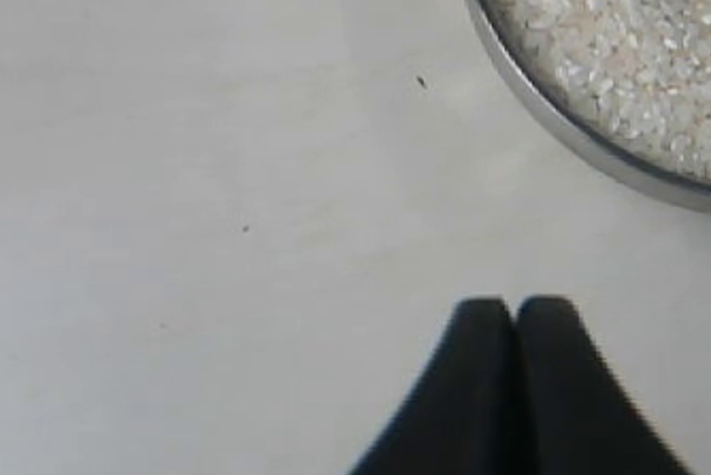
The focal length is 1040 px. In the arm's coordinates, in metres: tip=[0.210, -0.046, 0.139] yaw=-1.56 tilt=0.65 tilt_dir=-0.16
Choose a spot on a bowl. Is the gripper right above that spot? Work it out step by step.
Bowl: at (488, 9)
Where the gripper would land: (428, 392)
Gap right in the picture ≈ 0.007 m
Gap up in the picture ≈ 0.078 m
Picture right, in the arm's axes = (cos(yaw), sin(yaw)) = (cos(-1.56), sin(-1.56)) = (0.011, -1.000)
Picture up, in the arm's axes = (-sin(yaw), cos(yaw)) = (1.000, 0.011)
Move = gap right · picture right + gap up · picture up = 0.007 · (0.011, -1.000) + 0.078 · (1.000, 0.011) = (0.078, -0.006) m
Target = tip + move = (0.210, -0.046) + (0.078, -0.006) = (0.288, -0.052) m
Distance to move = √(0.078² + (-0.006)²) = 0.078 m
Lined up (within 0.02 m)? 0.078 ≥ 0.02, so no
